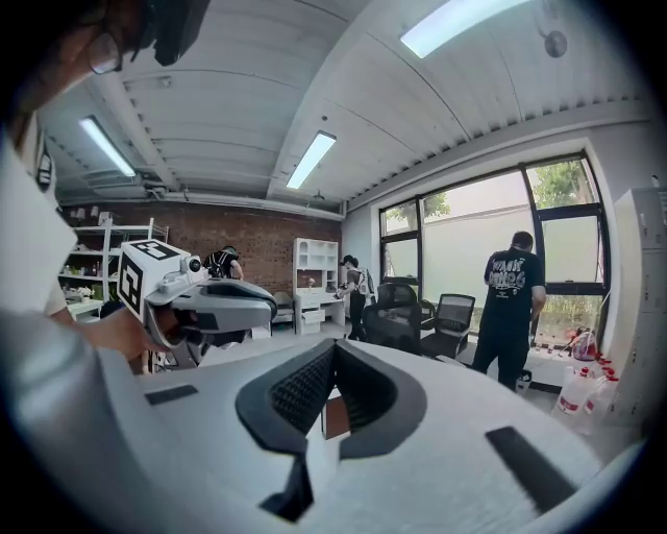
pixel 274,295 depth: 3.16 m
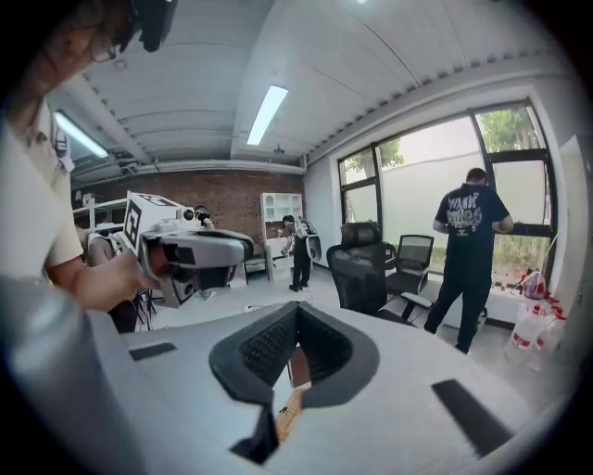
pixel 335,297 depth: 2.14 m
